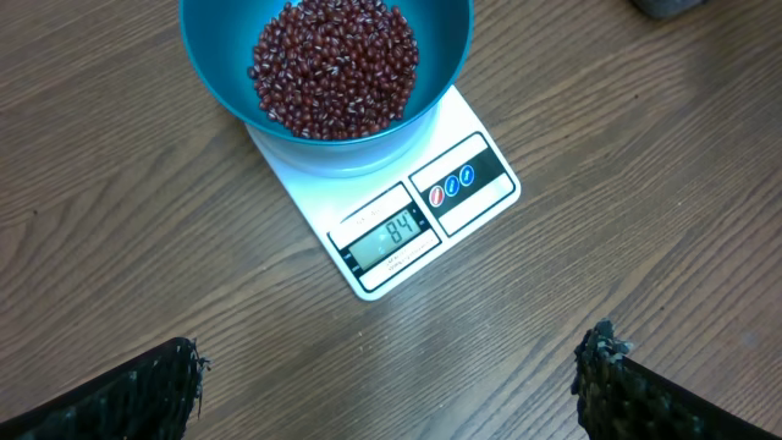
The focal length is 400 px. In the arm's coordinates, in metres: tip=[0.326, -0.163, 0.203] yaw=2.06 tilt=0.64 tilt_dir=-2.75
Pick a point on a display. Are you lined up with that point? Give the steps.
Display: pixel (387, 234)
Spot straight below the gripper: (371, 315)
Error right in the image ≈ 0.011 m
Error up in the image ≈ 0.059 m
Image right, in the arm's axes = (cos(yaw), sin(yaw)) = (cos(2.06), sin(2.06)) = (-0.470, 0.883)
Image up, in the arm's axes = (-sin(yaw), cos(yaw)) = (-0.883, -0.470)
Move = error right × image right + error up × image up = 0.011 × (-0.470, 0.883) + 0.059 × (-0.883, -0.470) = (-0.057, -0.018) m
Goal = tip + move = (0.326, -0.163) + (-0.057, -0.018) = (0.269, -0.181) m
Distance to move = √((-0.057)² + (-0.018)²) = 0.060 m
Lined up (within 0.02 m)? 0.060 ≥ 0.02, so no
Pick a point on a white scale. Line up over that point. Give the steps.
White scale: pixel (474, 127)
Spot straight below the gripper: (371, 315)
Error right in the image ≈ 0.077 m
Error up in the image ≈ 0.143 m
Image right, in the arm's axes = (cos(yaw), sin(yaw)) = (cos(2.06), sin(2.06)) = (-0.470, 0.883)
Image up, in the arm's axes = (-sin(yaw), cos(yaw)) = (-0.883, -0.470)
Move = error right × image right + error up × image up = 0.077 × (-0.470, 0.883) + 0.143 × (-0.883, -0.470) = (-0.162, 0.001) m
Goal = tip + move = (0.326, -0.163) + (-0.162, 0.001) = (0.164, -0.162) m
Distance to move = √((-0.162)² + 0.001²) = 0.162 m
Lined up before moving (within 0.02 m)? 0.162 ≥ 0.02, so no
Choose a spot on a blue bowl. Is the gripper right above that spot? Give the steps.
Blue bowl: pixel (446, 50)
Spot straight below the gripper: (371, 315)
Error right in the image ≈ 0.044 m
Error up in the image ≈ 0.169 m
Image right, in the arm's axes = (cos(yaw), sin(yaw)) = (cos(2.06), sin(2.06)) = (-0.470, 0.883)
Image up, in the arm's axes = (-sin(yaw), cos(yaw)) = (-0.883, -0.470)
Move = error right × image right + error up × image up = 0.044 × (-0.470, 0.883) + 0.169 × (-0.883, -0.470) = (-0.170, -0.041) m
Goal = tip + move = (0.326, -0.163) + (-0.170, -0.041) = (0.156, -0.204) m
Distance to move = √((-0.170)² + (-0.041)²) = 0.175 m
Lined up (within 0.02 m)? 0.175 ≥ 0.02, so no
